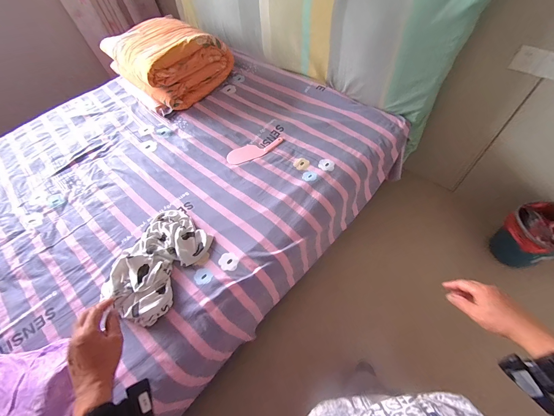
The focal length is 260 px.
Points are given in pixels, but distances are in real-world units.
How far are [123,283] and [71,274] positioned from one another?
24.9 centimetres

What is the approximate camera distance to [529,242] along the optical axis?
109.3cm

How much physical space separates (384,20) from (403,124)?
0.417 metres

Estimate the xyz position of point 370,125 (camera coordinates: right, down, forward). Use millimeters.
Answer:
(441, -387, 1210)

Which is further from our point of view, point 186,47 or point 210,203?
point 186,47

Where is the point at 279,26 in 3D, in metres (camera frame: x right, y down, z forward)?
(0.013, -0.879, 1.253)

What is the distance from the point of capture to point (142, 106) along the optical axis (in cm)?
141.0

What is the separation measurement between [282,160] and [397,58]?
627 mm

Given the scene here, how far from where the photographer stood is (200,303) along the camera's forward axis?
2.780ft

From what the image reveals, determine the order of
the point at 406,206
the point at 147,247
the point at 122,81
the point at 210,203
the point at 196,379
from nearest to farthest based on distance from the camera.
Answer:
the point at 196,379 → the point at 147,247 → the point at 210,203 → the point at 122,81 → the point at 406,206

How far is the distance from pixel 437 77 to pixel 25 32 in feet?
8.649

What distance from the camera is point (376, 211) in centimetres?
184.7

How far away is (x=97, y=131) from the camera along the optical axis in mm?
1331

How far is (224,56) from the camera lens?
137.0 cm

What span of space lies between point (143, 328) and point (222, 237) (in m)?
0.381

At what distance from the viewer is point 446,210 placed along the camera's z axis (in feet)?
5.468

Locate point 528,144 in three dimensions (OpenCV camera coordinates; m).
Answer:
(1.176, -0.297, 1.205)

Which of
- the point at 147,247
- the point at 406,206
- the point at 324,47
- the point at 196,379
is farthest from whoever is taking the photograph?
the point at 406,206

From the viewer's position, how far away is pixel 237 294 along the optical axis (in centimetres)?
88.4

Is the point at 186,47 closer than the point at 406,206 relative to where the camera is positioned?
Yes

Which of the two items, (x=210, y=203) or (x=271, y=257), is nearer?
(x=271, y=257)

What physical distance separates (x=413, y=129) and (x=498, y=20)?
47.5 cm

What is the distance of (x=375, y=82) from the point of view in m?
1.164
